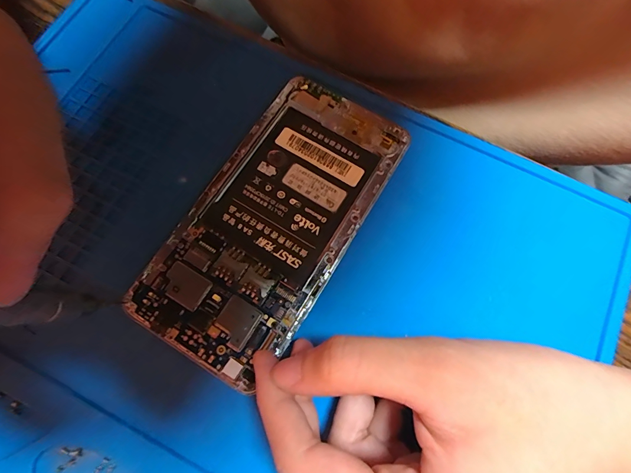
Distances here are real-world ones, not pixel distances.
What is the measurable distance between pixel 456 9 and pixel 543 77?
0.070 metres

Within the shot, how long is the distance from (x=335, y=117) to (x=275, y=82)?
0.130ft

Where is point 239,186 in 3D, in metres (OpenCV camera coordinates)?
(-0.036, -0.024, 0.163)

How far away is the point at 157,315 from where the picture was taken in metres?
0.143

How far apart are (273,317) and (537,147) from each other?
192 mm

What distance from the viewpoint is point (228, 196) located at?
16.2 cm

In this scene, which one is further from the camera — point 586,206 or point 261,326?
point 586,206

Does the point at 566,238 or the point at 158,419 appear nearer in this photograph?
the point at 158,419

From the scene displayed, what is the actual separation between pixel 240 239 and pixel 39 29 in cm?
17.3

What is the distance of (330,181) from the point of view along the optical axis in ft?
0.541

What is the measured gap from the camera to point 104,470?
13.4cm

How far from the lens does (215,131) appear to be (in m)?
0.177

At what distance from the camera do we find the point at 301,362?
0.115 metres

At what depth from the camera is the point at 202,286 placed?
5.78 inches

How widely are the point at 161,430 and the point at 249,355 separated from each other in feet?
0.150

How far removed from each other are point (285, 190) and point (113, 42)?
132 mm

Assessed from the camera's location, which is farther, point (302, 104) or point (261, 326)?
point (302, 104)

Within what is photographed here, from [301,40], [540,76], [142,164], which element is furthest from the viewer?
[301,40]

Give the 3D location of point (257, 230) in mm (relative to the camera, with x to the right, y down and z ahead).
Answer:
(-27, -3, 157)

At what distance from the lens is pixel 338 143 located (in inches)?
6.70

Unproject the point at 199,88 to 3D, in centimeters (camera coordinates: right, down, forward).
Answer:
(-6.2, -7.9, 18.5)

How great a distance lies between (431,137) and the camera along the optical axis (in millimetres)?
174

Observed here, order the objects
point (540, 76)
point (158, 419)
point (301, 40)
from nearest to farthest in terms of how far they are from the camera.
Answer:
point (158, 419), point (540, 76), point (301, 40)
